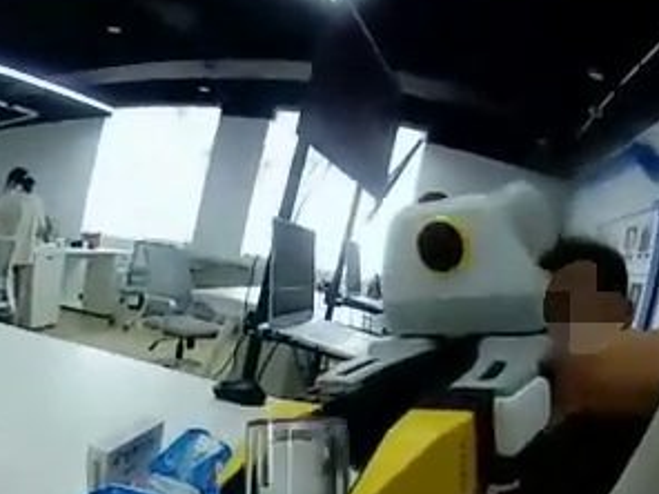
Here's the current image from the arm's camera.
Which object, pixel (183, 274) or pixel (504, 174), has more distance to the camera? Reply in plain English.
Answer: Depth comparison of pixel (183, 274) and pixel (504, 174): the farther is pixel (504, 174).
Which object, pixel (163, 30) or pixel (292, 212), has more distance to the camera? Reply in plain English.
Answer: Depth comparison of pixel (163, 30) and pixel (292, 212): the farther is pixel (163, 30).
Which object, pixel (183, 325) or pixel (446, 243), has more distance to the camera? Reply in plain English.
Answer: Depth comparison of pixel (183, 325) and pixel (446, 243): the farther is pixel (183, 325).
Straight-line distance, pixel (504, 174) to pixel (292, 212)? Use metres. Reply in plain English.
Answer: The direct distance between pixel (504, 174) and pixel (292, 212) works out to 3.77 meters.
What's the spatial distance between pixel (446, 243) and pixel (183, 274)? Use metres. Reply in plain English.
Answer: Measured point to point, pixel (446, 243) and pixel (183, 274) are 3.42 meters apart.
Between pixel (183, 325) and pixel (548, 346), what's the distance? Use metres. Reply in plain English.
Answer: Straight-line distance, pixel (183, 325) to pixel (548, 346): 2.99 meters.
